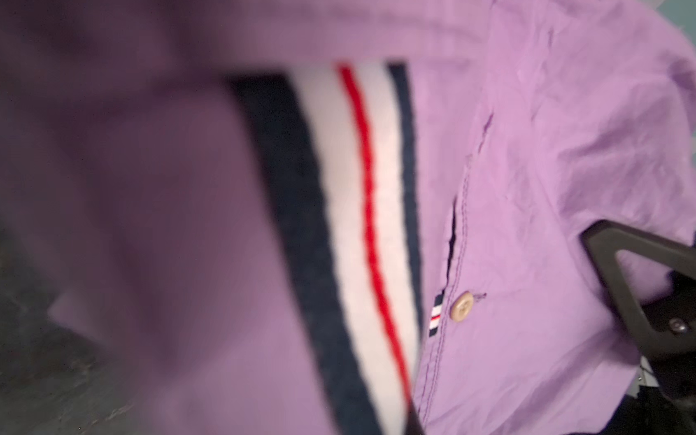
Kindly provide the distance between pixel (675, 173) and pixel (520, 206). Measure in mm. 80 millimetres
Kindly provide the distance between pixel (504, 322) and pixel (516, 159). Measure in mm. 80 millimetres
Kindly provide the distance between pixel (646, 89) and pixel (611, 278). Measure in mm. 93 millimetres
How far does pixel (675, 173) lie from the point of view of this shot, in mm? 136 millimetres
